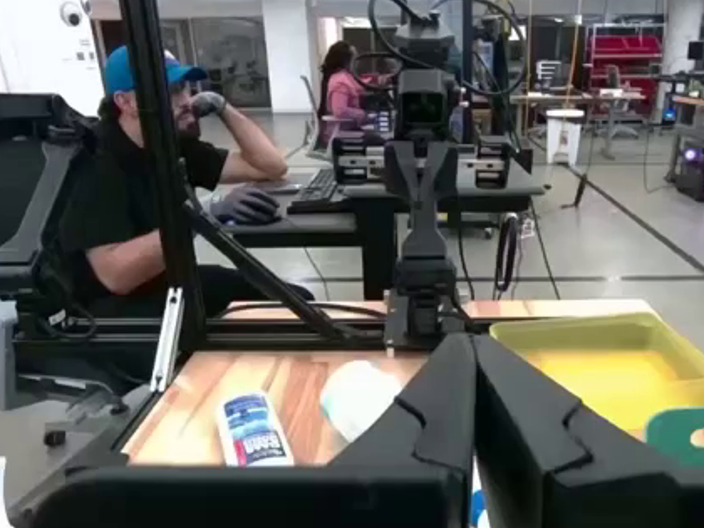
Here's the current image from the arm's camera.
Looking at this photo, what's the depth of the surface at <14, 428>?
Seen from the camera, the surface at <14, 428> lies at a depth of 2.10 meters.
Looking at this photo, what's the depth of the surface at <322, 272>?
Seen from the camera, the surface at <322, 272> lies at a depth of 3.26 meters.
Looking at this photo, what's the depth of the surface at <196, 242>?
Seen from the camera, the surface at <196, 242> lies at a depth of 0.94 meters.
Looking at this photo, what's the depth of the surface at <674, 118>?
Seen from the camera, the surface at <674, 118> lies at a depth of 5.65 meters.
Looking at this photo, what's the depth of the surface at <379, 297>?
Seen from the camera, the surface at <379, 297> lies at a depth of 1.34 meters.
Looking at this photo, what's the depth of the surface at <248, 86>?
Seen from the camera, the surface at <248, 86> lies at a depth of 5.62 meters.
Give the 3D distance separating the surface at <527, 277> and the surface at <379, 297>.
The surface at <379, 297> lies at a distance from the surface at <527, 277> of about 2.23 meters.
